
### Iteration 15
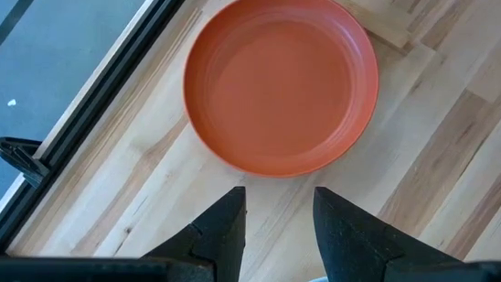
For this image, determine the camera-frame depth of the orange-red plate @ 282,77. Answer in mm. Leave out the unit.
325
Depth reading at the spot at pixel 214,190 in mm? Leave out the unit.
328
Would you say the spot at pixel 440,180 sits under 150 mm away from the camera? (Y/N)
N
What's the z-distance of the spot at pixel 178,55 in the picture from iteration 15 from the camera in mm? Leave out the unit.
358

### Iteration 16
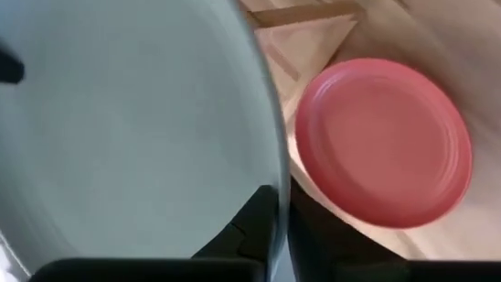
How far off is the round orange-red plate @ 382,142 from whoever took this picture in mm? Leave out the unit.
331

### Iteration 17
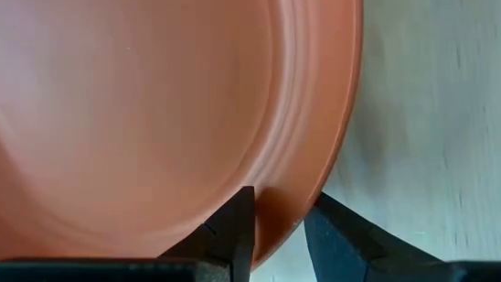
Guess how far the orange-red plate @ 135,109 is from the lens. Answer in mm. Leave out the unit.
120
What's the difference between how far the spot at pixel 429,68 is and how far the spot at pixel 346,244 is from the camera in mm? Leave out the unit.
32

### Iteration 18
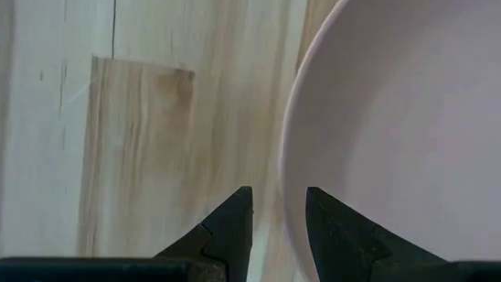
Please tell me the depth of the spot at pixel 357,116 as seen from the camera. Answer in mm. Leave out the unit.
140
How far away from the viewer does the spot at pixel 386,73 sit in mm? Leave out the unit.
139
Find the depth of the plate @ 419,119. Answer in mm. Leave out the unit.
143
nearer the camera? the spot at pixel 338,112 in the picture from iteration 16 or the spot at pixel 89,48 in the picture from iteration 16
spot at pixel 89,48 in the picture from iteration 16

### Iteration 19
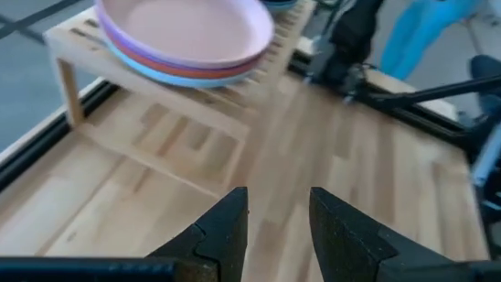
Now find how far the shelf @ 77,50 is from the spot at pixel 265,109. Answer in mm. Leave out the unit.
358
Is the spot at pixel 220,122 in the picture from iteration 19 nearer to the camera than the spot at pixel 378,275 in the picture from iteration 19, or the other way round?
spot at pixel 378,275 in the picture from iteration 19

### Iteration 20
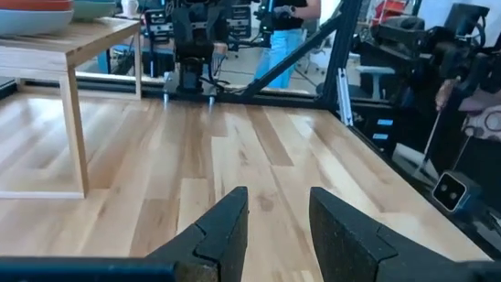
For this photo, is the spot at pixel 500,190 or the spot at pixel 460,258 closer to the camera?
spot at pixel 460,258
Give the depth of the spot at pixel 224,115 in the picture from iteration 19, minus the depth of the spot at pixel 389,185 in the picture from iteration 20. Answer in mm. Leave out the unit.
-140
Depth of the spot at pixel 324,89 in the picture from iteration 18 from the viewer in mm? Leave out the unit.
130
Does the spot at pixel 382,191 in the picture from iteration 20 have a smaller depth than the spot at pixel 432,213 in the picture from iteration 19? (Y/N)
Y
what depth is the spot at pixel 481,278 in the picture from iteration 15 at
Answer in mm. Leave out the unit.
37
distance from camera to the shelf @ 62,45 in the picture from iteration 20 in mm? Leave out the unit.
312
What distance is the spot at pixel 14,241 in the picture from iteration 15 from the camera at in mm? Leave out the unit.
356
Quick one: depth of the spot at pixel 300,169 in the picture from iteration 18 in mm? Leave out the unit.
132
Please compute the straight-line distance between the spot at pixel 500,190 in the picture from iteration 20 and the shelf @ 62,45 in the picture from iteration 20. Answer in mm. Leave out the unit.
2475
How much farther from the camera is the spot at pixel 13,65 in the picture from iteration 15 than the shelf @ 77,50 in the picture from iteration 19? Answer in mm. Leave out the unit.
1104
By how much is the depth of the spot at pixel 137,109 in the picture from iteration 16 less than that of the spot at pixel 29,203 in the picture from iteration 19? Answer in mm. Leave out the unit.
227
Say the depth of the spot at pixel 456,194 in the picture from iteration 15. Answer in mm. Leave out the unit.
288
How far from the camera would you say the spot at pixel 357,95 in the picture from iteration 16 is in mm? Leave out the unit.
334
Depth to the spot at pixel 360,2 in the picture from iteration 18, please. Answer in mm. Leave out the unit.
115
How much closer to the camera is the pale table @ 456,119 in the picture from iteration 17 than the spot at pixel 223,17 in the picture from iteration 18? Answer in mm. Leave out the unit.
30
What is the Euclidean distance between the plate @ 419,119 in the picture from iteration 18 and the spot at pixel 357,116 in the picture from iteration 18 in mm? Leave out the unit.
31
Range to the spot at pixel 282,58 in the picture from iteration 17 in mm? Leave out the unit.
102
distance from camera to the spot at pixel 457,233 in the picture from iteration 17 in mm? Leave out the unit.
111
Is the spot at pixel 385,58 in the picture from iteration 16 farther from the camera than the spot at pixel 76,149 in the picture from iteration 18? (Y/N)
Y
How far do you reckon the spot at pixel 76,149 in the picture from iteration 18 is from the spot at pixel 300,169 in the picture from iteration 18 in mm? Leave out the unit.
100
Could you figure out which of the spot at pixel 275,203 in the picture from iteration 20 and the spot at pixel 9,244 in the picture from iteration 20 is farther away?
spot at pixel 275,203 in the picture from iteration 20
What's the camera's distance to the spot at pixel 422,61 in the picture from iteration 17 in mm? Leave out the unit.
100
